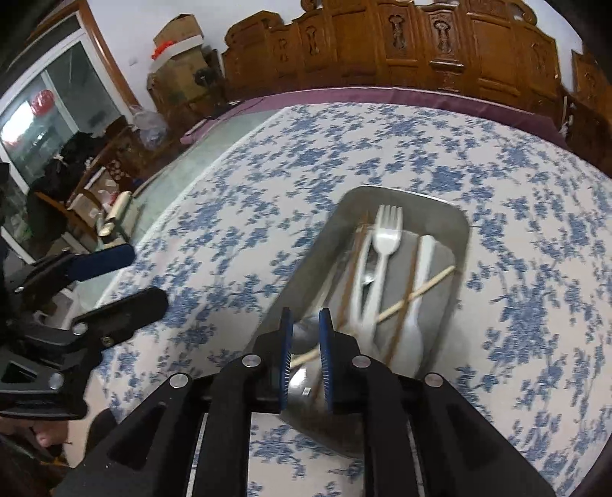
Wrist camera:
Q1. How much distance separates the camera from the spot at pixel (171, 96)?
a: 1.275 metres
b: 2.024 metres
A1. a: 1.275 metres

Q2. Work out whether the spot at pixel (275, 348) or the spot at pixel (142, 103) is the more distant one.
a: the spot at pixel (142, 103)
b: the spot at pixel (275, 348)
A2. a: the spot at pixel (142, 103)

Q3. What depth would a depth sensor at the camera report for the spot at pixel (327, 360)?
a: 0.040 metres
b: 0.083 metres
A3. b: 0.083 metres

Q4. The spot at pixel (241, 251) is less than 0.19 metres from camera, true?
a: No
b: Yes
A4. a: No

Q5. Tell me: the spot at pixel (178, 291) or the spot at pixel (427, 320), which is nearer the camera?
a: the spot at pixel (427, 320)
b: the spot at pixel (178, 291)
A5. a: the spot at pixel (427, 320)

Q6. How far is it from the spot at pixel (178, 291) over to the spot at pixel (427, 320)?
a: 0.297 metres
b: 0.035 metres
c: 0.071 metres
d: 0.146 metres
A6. a: 0.297 metres

